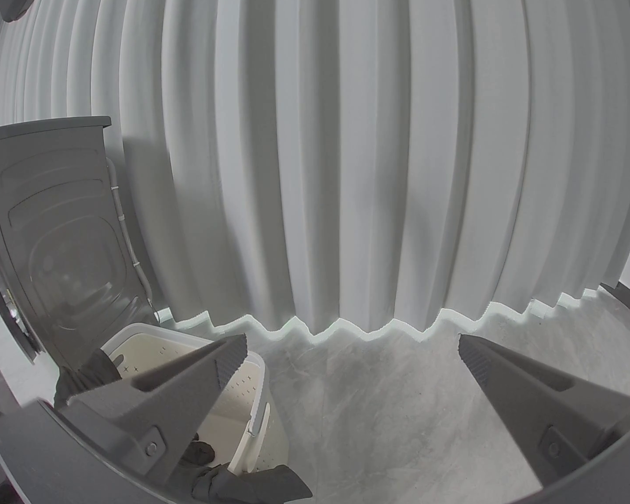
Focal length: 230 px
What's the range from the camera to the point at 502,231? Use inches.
23.7 inches

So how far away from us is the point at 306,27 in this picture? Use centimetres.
42.5 centimetres

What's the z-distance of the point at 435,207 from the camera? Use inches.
23.9 inches

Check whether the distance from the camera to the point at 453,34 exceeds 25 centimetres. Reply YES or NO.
YES

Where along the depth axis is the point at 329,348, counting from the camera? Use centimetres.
82.0 centimetres

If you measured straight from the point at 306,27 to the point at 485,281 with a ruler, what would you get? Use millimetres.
993 millimetres

